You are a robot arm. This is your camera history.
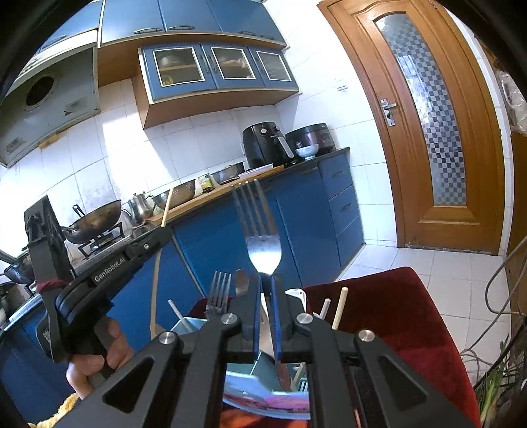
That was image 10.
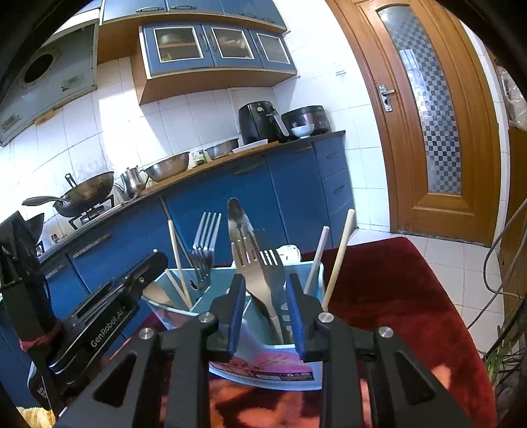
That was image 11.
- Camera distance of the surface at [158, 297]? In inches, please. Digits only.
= 7.9
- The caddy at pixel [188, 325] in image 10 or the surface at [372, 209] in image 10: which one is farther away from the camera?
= surface at [372, 209] in image 10
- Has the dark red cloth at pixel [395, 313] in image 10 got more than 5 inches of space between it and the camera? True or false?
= true
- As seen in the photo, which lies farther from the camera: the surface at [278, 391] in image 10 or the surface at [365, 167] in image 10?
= surface at [365, 167] in image 10
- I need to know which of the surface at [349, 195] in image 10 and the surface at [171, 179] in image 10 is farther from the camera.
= surface at [349, 195] in image 10
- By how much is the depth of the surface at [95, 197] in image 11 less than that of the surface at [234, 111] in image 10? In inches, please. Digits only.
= 28.6
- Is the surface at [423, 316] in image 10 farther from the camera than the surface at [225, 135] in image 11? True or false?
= false
